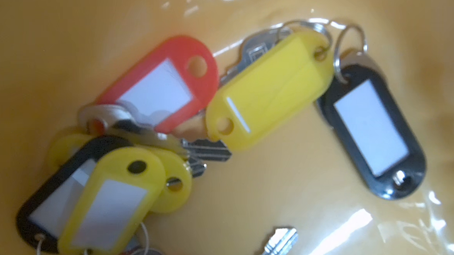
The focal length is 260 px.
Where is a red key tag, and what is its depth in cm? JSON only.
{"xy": [168, 88], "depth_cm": 8.3}
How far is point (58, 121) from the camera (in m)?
0.090
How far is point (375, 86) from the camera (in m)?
0.087
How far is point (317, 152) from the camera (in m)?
0.095
